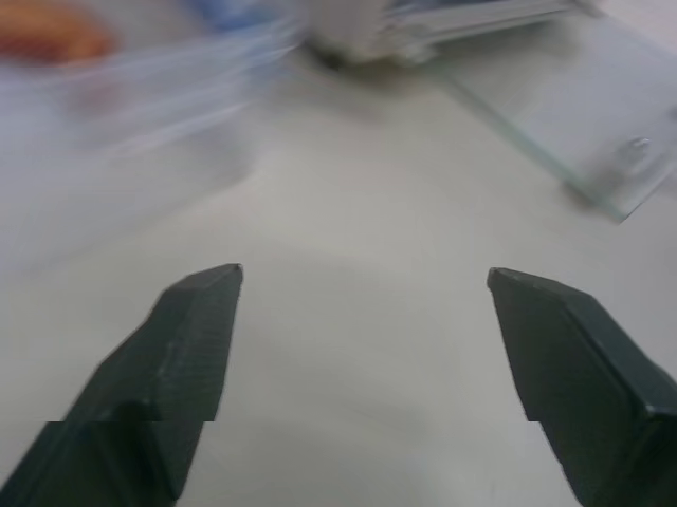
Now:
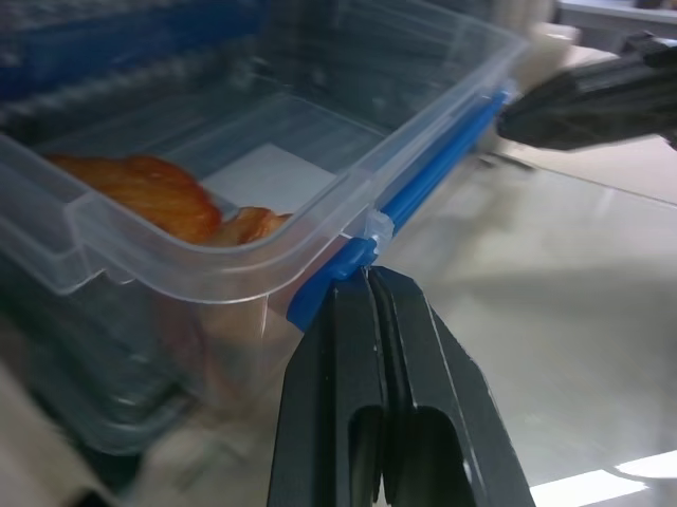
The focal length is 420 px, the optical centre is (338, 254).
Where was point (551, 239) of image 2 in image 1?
[645, 62]
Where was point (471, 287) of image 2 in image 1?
[583, 63]
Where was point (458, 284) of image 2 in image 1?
[575, 59]
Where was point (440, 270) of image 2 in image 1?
[566, 49]
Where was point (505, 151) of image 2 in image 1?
[636, 7]
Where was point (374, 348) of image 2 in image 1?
on the gripper
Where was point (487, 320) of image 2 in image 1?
[587, 78]
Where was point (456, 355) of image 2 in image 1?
on the gripper
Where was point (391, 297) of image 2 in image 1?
on the gripper
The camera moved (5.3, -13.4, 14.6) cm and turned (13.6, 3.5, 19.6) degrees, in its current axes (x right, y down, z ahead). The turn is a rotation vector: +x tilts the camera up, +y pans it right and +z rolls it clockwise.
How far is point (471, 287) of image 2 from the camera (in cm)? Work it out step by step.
Match in image 1: (583, 63)
Lens distortion: small
Corrected for the turn = (583, 63) rotated by (-13.6, -3.5, -19.6) degrees = (478, 118)
Disparity in y = 118 - 287 = -169 px
Pixels from centre = 118 - 254 = -136 px
Depth = (focal length · move down - pixels from centre · move ahead) / disparity = (420 · (-13.4) - (-136) · 14.6) / (-169) = (-5628 - (-1985.6)) / (-169) = -3642.4 / (-169) = 21.6 cm
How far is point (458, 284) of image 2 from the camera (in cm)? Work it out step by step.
Match in image 1: (575, 59)
Lens distortion: small
Corrected for the turn = (575, 59) rotated by (-13.6, -3.5, -19.6) degrees = (470, 117)
Disparity in y = 117 - 284 = -167 px
Pixels from centre = 117 - 254 = -137 px
Depth = (focal length · move down - pixels from centre · move ahead) / disparity = (420 · (-13.4) - (-137) · 14.6) / (-167) = (-5628 - (-2000.2)) / (-167) = -3627.8 / (-167) = 21.7 cm
